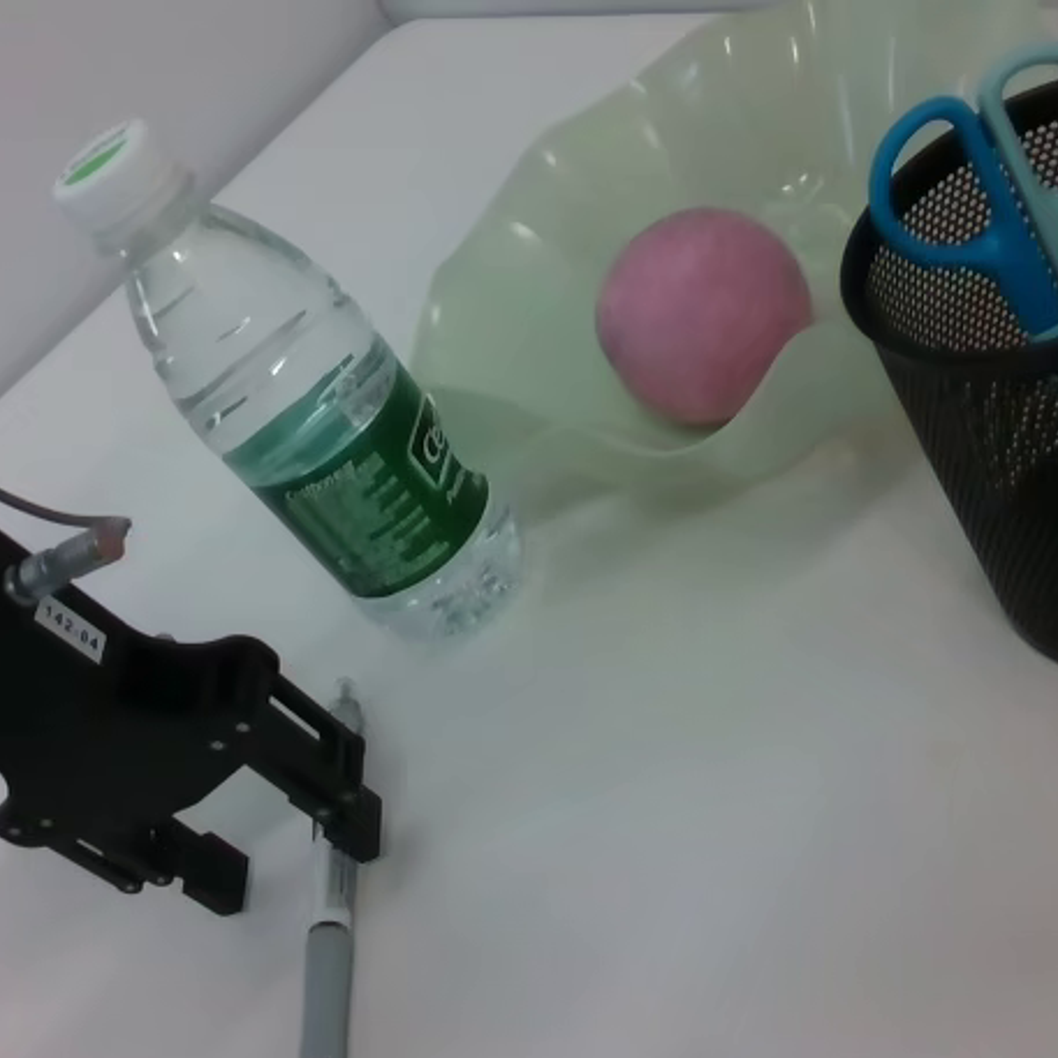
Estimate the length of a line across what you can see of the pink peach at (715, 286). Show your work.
Actual size ≈ 6.4 cm
Edges: (630, 393), (765, 226)
Apparent size = sqrt((765 - 630)^2 + (393 - 226)^2) = 215 px
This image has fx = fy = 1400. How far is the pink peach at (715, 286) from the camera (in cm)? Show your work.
Depth = focal length * actual size / apparent size = 1400 * 6.4 / 215 = 41.7 cm
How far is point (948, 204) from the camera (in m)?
0.30
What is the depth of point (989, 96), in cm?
28.3
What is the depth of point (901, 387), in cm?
28.2
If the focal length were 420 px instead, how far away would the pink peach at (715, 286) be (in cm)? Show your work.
Depth = focal length * actual size / apparent size = 420 * 6.4 / 215 = 12.5 cm
